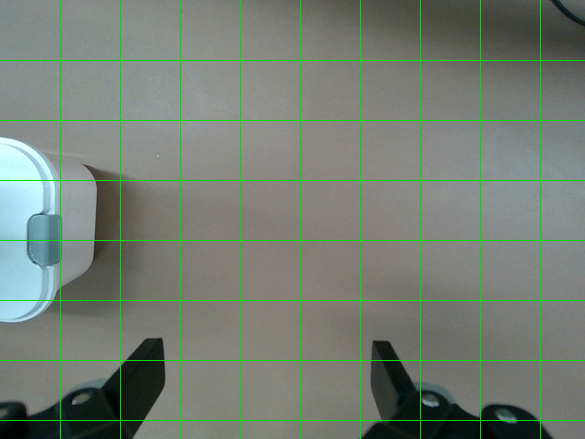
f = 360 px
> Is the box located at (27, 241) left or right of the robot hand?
Left
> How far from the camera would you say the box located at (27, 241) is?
443 millimeters
